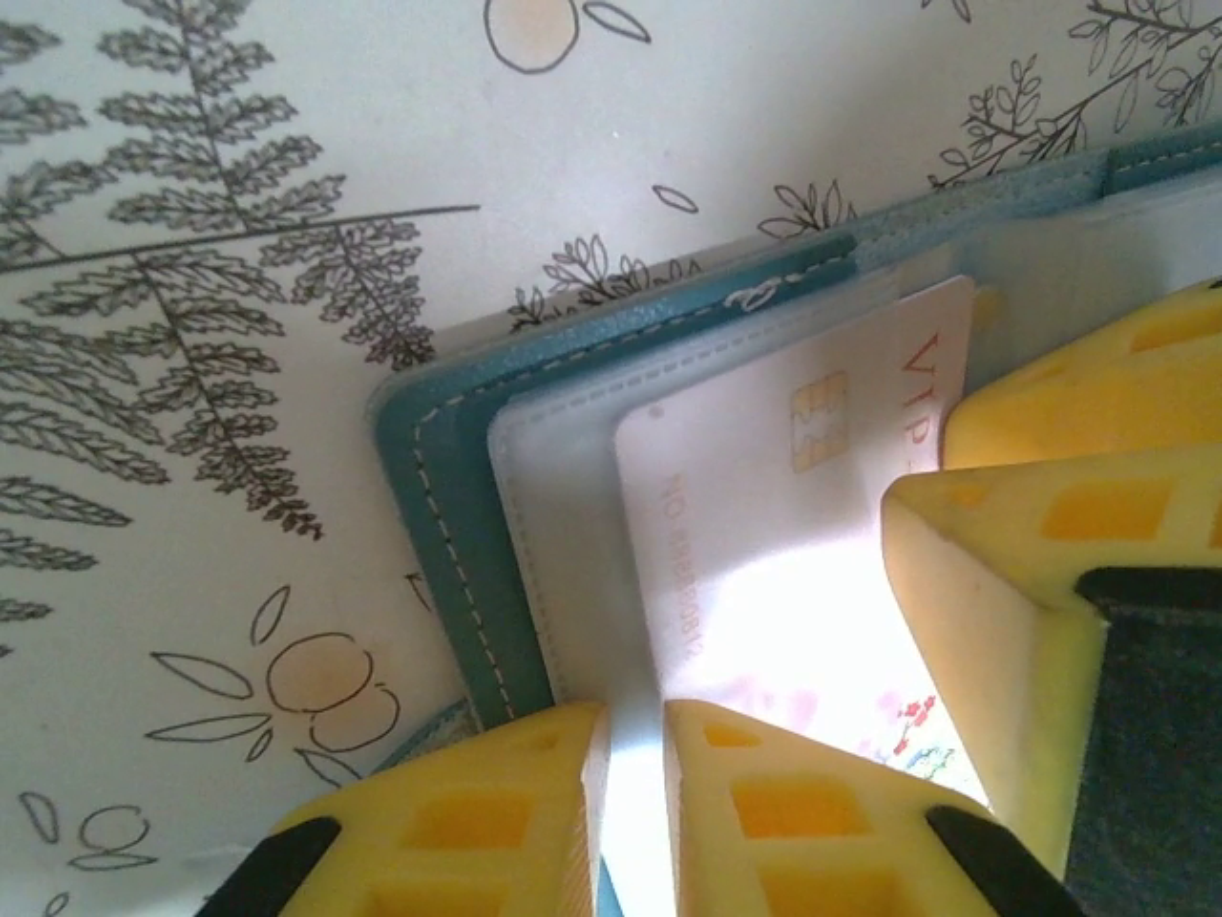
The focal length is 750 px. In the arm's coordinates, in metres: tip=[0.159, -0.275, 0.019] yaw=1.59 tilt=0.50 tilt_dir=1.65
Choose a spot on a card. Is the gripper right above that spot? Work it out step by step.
Card: pixel (764, 554)
Where the gripper would land: (629, 729)
Gap right in the image ≈ 0.019 m
Gap up in the image ≈ 0.021 m
Image right, in the arm's axes = (cos(yaw), sin(yaw)) = (cos(1.59), sin(1.59)) = (-0.019, 1.000)
Image up, in the arm's axes = (-sin(yaw), cos(yaw)) = (-1.000, -0.019)
Move = gap right × image right + gap up × image up = 0.019 × (-0.019, 1.000) + 0.021 × (-1.000, -0.019) = (-0.021, 0.019) m
Target = tip + move = (0.159, -0.275) + (-0.021, 0.019) = (0.138, -0.256) m
Length of the move = √((-0.021)² + 0.019²) = 0.028 m
Lined up (within 0.02 m)? 0.028 ≥ 0.02, so no
